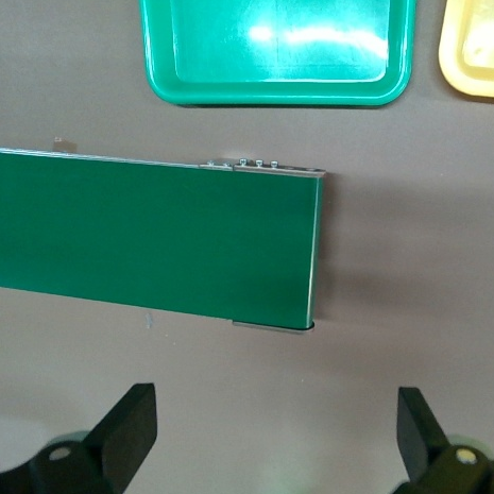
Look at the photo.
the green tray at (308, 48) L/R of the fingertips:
right
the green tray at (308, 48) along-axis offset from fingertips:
0.255 meters
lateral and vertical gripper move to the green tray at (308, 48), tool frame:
right 0.014 meters and up 0.222 meters
